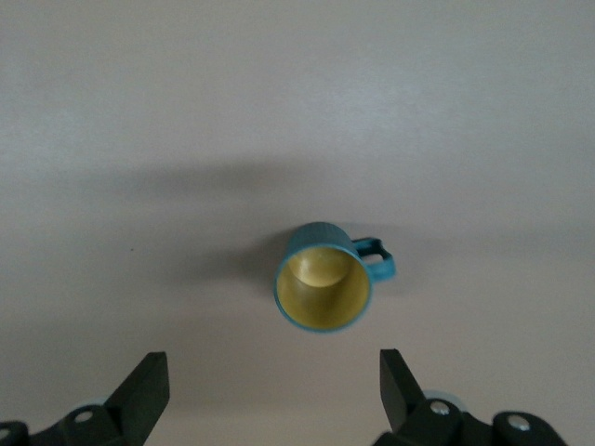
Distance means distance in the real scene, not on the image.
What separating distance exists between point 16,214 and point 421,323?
476 millimetres

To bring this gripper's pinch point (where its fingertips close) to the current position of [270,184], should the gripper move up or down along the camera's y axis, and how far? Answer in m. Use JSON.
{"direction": "up", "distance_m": 0.102}

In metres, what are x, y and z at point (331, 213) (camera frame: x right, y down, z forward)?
(0.034, -0.012, 0.386)

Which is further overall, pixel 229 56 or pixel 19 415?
pixel 19 415

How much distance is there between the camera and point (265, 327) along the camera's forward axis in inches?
16.64

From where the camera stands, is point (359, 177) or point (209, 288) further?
point (209, 288)

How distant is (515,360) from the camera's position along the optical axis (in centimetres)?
42.1

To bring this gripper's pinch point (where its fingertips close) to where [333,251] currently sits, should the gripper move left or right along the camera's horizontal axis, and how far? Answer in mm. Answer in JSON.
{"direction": "right", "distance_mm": 47}

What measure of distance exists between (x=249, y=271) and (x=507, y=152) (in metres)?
0.30

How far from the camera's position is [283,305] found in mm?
319

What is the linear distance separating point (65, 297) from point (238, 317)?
8.17 inches

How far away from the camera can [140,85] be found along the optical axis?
1.184ft

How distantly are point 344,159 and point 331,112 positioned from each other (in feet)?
0.16

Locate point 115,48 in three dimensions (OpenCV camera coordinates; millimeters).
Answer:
(-183, -174, 354)

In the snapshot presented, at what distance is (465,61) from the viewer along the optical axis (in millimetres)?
344

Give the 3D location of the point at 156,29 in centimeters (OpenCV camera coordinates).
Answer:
(-14.0, -19.1, 34.8)

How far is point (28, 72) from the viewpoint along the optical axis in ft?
1.19

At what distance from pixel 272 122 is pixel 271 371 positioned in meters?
0.29

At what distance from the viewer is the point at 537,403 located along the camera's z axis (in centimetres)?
43.4

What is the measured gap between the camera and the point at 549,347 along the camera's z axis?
41.5cm

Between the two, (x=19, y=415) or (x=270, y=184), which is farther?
(x=19, y=415)

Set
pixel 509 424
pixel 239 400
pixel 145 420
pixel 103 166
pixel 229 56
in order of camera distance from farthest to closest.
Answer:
pixel 239 400 > pixel 103 166 > pixel 229 56 > pixel 145 420 > pixel 509 424

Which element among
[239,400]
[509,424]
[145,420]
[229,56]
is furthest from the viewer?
[239,400]

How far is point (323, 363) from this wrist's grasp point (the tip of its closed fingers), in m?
0.29

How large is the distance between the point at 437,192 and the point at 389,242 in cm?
7.3

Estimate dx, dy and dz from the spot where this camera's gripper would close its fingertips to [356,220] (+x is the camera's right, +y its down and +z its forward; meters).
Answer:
(0.072, -0.064, 0.223)

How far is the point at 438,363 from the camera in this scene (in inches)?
16.76
